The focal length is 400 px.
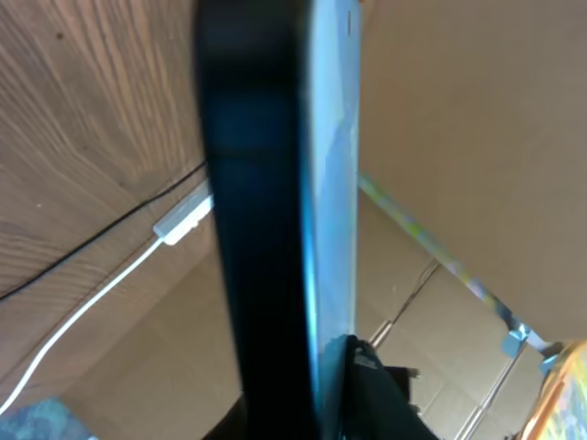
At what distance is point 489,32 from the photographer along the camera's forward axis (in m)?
0.505

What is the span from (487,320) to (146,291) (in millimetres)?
824

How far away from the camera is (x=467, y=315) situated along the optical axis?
994 millimetres

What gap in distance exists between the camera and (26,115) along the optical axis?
0.849ft

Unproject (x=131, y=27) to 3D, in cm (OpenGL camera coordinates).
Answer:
(-10.6, 12.7, -27.1)

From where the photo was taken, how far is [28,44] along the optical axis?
22.6cm

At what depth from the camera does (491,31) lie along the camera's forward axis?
1.647ft

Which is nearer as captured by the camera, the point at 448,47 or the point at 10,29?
the point at 10,29

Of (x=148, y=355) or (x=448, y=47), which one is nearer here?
(x=448, y=47)

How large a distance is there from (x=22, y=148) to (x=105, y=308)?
430 mm

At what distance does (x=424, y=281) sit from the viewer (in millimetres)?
1007

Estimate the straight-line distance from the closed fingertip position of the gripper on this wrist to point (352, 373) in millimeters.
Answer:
17

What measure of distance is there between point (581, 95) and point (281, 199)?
589 mm

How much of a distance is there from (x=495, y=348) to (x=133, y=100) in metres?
1.015

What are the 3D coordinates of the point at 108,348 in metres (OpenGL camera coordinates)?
(-0.379, -0.266, -0.847)

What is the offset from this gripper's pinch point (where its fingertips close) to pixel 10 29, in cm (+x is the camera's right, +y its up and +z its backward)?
(-15.0, 13.0, -11.8)

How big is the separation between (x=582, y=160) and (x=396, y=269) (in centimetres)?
53.8

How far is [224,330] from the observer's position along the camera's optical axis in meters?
0.907

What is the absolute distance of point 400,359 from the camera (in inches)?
37.56

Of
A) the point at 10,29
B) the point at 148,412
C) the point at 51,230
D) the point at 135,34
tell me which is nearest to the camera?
the point at 10,29

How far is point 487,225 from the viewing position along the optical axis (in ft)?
2.608

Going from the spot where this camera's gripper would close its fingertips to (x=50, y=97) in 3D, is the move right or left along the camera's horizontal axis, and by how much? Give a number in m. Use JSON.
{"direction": "left", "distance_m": 0.160}

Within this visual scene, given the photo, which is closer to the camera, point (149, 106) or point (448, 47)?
point (149, 106)

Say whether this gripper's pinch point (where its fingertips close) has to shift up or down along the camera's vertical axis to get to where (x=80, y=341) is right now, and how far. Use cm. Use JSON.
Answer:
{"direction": "down", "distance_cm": 16.3}

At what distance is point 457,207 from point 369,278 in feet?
0.957

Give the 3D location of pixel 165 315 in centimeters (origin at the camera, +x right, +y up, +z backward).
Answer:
(-27.8, -21.1, -89.5)

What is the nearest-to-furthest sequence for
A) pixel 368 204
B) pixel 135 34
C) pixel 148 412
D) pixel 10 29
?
pixel 10 29
pixel 135 34
pixel 148 412
pixel 368 204
